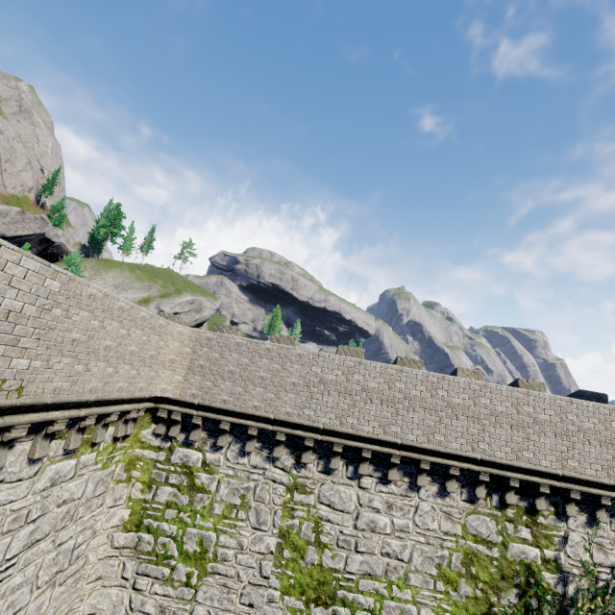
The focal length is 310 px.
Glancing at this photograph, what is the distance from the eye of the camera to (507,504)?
10469 mm

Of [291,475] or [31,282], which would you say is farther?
[291,475]

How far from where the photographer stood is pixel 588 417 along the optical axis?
35.2 ft

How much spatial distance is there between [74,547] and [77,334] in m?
6.57

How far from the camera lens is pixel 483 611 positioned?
972 cm

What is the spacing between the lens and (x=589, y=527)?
33.8 feet

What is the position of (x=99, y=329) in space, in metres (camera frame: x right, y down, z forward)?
(-4.94, 0.51, 7.31)

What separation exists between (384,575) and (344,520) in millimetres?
2002

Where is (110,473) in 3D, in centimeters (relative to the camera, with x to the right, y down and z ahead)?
(-619, 520, 964)

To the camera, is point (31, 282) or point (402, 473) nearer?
point (31, 282)

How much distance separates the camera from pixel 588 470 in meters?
10.3

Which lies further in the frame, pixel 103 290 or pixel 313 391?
pixel 313 391

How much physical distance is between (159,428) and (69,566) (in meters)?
3.99

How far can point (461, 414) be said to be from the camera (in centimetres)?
1073

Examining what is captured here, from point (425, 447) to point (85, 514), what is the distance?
1053 centimetres

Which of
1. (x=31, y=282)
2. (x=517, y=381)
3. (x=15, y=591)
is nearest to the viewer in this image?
(x=31, y=282)

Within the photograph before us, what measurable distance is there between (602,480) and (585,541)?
2.10 metres

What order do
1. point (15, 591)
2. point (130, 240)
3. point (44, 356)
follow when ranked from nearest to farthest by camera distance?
1. point (44, 356)
2. point (15, 591)
3. point (130, 240)

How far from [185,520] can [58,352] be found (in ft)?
24.7

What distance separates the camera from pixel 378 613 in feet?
31.8

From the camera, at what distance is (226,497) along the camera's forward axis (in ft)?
34.4

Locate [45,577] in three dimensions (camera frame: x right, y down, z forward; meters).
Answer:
(-6.55, 6.75, 7.70)

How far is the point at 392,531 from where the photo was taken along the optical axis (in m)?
10.3
